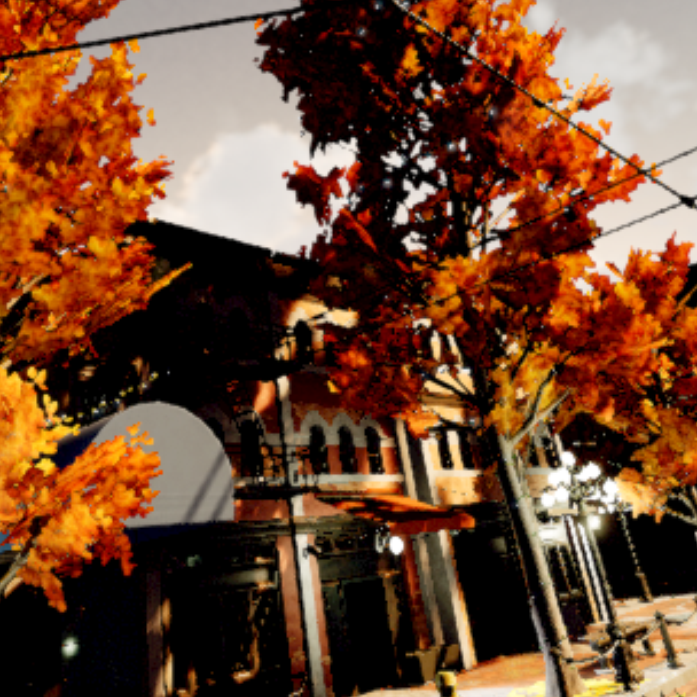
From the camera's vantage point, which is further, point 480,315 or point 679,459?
point 679,459

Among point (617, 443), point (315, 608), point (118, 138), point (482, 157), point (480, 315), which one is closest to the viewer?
point (118, 138)

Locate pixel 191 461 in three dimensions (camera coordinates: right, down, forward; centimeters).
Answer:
(-178, 119, 854)

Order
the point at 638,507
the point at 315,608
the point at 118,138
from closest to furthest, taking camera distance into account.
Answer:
the point at 118,138, the point at 315,608, the point at 638,507

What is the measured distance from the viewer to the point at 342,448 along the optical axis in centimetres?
1834

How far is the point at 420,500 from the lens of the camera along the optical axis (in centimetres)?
1931

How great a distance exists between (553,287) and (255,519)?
24.9ft

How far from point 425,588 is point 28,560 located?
13.8 metres

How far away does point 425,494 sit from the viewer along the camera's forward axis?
19.2 meters

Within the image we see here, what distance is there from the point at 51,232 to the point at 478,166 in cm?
810

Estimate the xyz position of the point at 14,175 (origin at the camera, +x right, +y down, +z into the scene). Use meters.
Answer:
(-3.02, -1.57, 6.30)

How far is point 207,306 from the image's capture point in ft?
53.0

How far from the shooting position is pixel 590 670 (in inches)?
621

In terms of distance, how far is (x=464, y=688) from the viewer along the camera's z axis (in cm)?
1576

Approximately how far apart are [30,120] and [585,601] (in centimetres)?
2155

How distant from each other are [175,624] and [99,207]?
29.8ft

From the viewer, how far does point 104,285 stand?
7.06 meters

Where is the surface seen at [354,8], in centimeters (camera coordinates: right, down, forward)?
(13, -718, 1439)

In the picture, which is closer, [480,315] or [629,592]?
[480,315]

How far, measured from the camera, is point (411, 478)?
1945 cm

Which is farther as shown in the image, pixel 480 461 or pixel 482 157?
pixel 480 461

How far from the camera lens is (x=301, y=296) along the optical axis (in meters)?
18.4

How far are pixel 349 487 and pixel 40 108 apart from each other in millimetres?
12820
